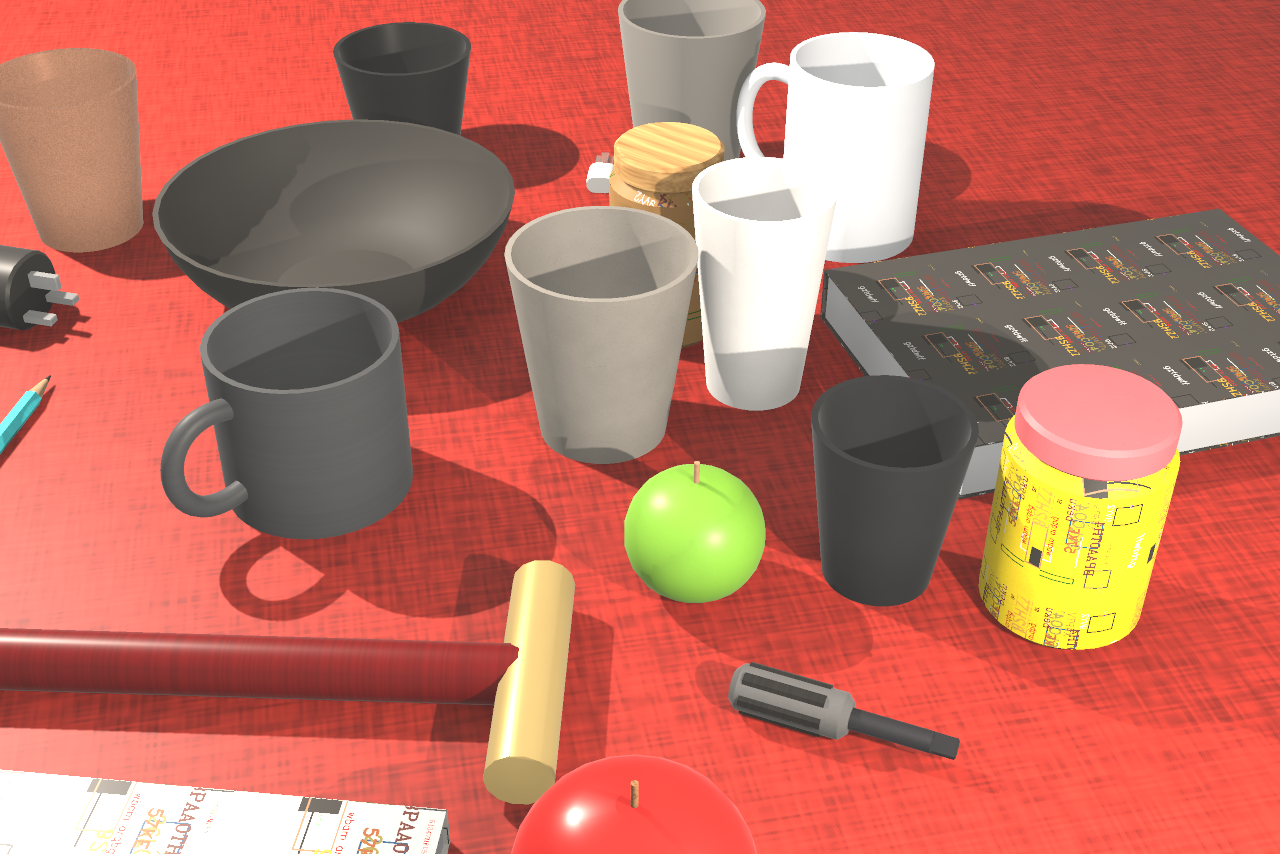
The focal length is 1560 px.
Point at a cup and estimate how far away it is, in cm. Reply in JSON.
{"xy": [759, 274], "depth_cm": 74.4}
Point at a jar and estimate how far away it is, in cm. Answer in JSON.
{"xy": [1080, 505], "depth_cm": 60.9}
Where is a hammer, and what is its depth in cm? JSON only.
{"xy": [344, 672], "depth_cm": 61.7}
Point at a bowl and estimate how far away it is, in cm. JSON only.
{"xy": [337, 213], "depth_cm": 93.6}
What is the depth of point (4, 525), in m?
0.722
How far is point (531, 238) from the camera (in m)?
0.752
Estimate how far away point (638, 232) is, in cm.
76.5
